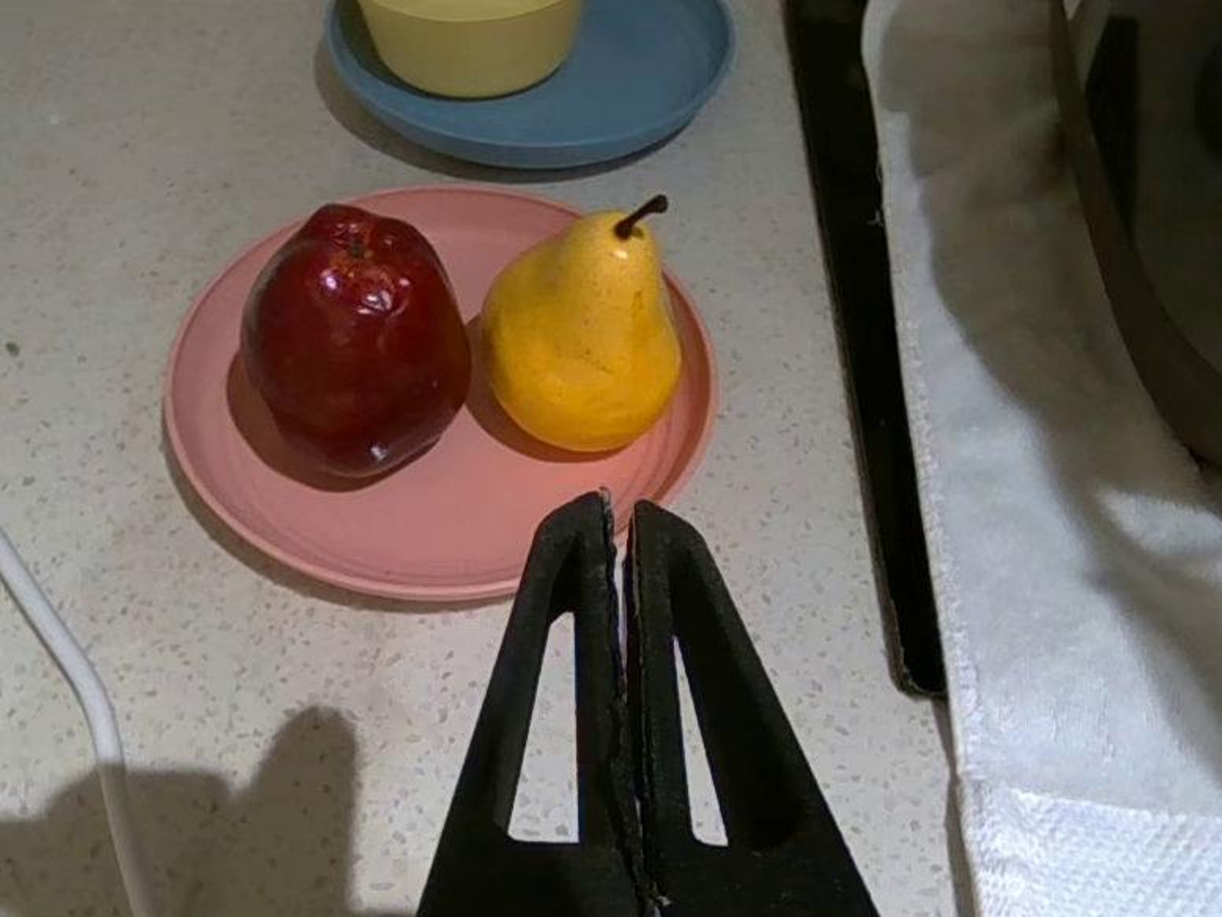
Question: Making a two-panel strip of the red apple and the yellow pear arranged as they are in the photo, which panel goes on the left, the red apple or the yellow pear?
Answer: the red apple

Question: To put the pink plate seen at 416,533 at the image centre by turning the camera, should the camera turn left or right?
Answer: left

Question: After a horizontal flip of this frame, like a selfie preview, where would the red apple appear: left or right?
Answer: right

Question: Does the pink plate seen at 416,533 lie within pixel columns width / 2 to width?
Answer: no

